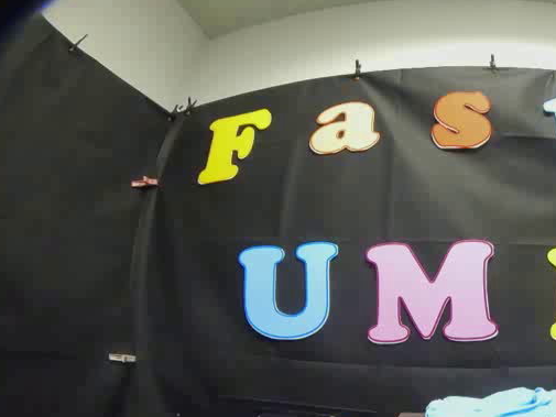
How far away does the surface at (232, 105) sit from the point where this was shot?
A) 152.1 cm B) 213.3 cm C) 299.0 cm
A) 152.1 cm
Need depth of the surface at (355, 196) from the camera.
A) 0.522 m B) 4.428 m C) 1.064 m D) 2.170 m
C) 1.064 m
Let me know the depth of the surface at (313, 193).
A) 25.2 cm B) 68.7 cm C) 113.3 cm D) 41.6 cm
C) 113.3 cm
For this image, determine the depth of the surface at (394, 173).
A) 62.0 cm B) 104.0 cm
B) 104.0 cm
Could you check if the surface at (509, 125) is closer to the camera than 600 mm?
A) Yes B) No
B) No
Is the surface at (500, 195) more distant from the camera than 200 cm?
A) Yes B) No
B) No
